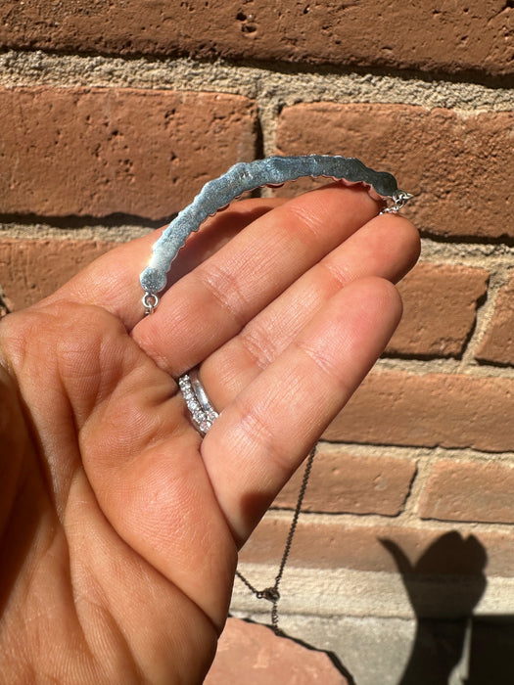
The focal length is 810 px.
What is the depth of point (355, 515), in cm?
25.0
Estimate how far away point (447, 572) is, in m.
0.266
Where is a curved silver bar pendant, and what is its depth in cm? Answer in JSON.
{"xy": [252, 182], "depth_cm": 18.4}
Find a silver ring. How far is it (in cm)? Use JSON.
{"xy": [197, 401], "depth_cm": 19.1}
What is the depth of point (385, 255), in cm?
17.9
